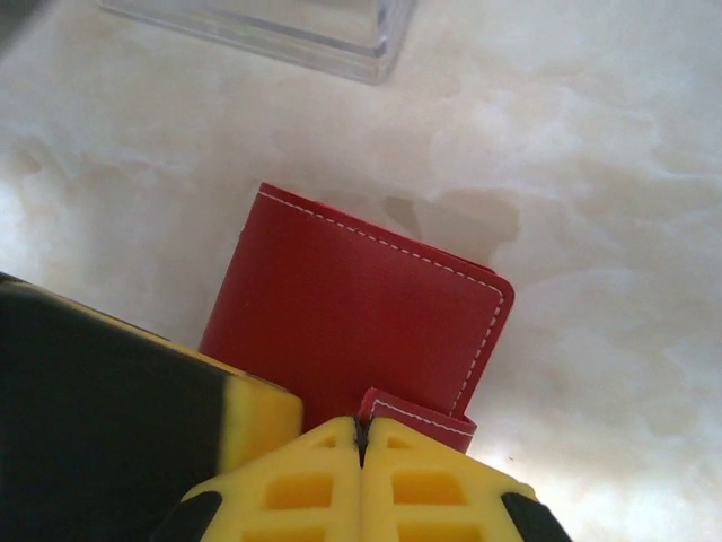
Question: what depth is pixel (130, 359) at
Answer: ~63 millimeters

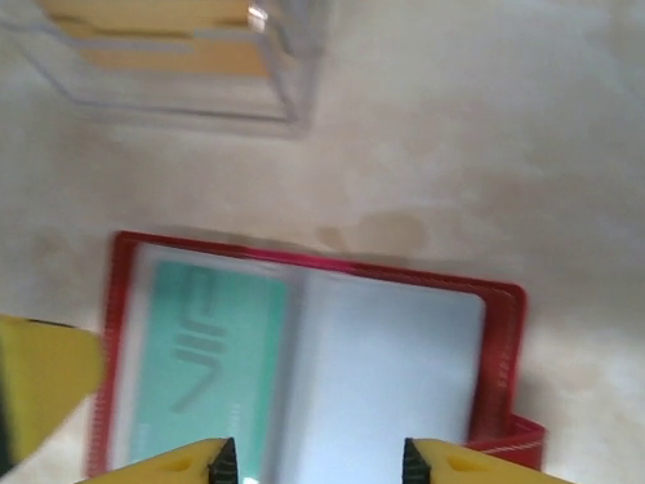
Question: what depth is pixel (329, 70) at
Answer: ~192 millimeters

